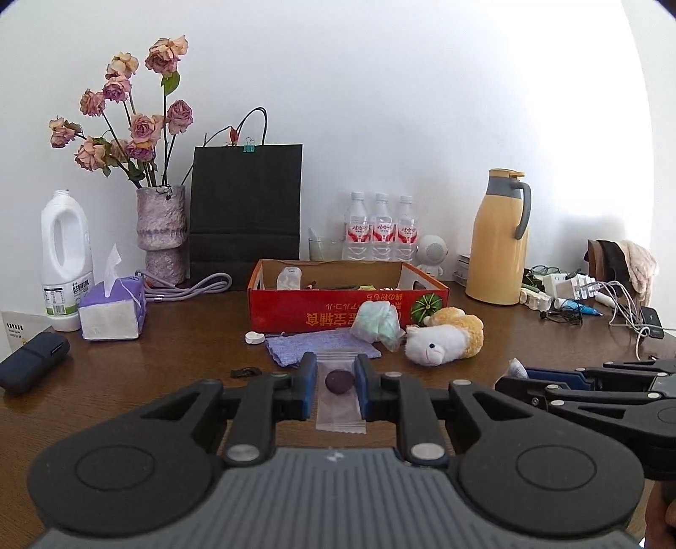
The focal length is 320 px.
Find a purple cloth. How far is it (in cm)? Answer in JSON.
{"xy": [287, 349], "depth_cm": 41.2}
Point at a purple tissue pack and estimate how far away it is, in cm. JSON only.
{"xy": [116, 317], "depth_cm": 39.2}
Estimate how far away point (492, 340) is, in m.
0.484
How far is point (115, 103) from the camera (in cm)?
62.2
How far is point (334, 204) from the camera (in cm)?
79.4
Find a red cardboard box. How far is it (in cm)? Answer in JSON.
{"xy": [292, 311], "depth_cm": 48.1}
